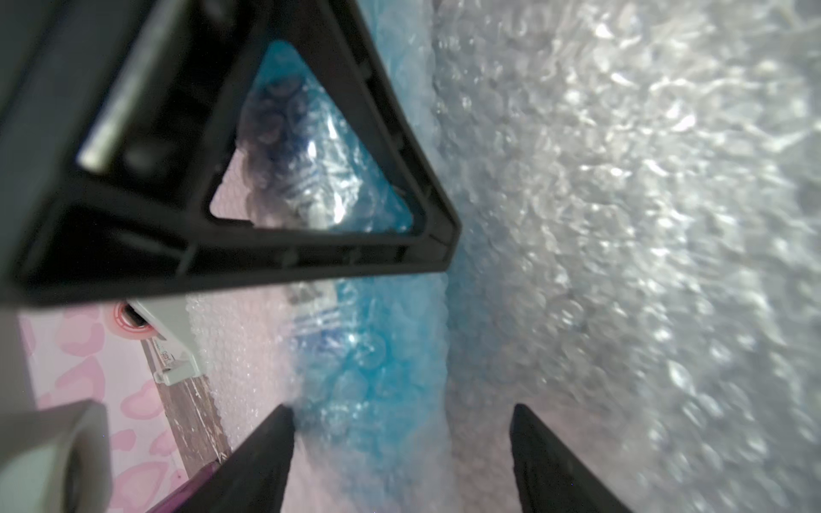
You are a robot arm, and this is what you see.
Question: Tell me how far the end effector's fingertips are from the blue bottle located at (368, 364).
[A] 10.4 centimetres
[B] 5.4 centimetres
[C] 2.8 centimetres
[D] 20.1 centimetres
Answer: C

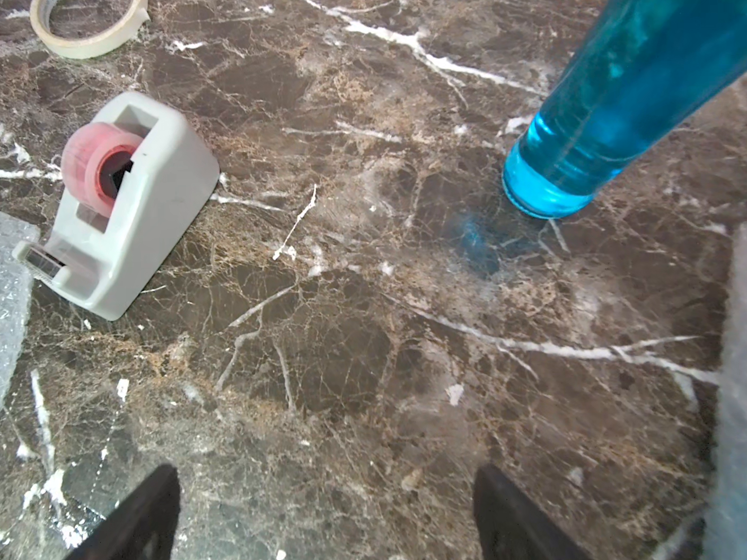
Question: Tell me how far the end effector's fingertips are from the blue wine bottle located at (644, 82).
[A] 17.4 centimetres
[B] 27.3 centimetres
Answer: A

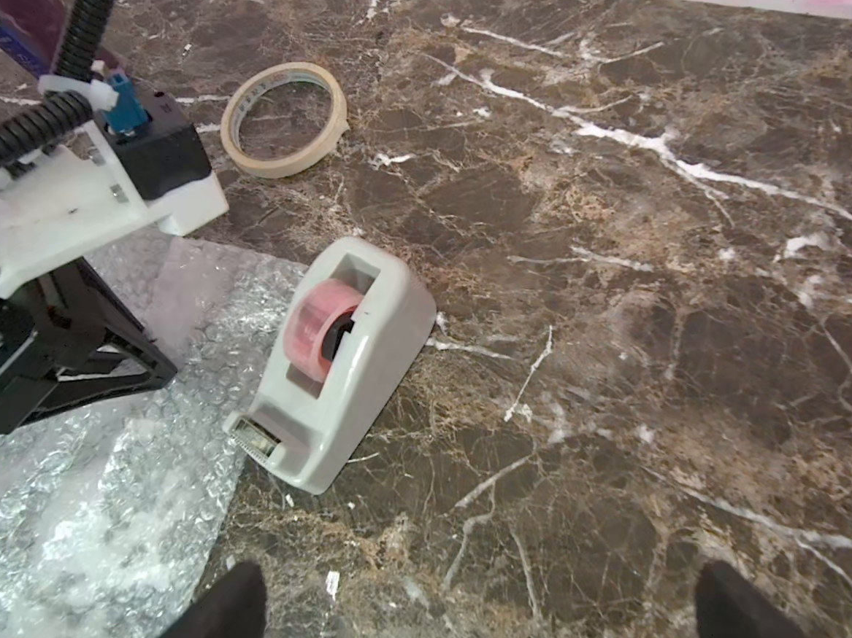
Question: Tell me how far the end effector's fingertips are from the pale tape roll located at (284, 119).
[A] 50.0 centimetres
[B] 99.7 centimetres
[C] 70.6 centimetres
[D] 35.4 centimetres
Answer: D

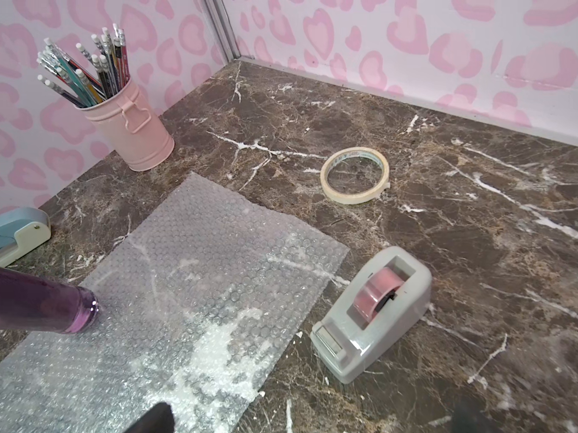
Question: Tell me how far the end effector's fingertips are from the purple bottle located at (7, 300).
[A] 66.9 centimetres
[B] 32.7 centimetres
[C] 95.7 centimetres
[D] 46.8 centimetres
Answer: B

